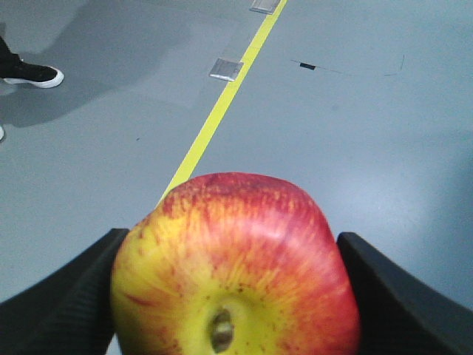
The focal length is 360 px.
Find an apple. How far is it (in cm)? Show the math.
Position in the image: (232, 269)
Edge pixels: (114, 263), (343, 263)
Size in the image = 343 - 114 = 229 px
Physical size ≈ 6.5 cm
Depth = focal length * physical size / size in the image = 360 * 6.5 / 229 = 10.2 cm
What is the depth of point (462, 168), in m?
1.24
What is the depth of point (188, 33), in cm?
174.2
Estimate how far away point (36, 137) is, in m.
1.48
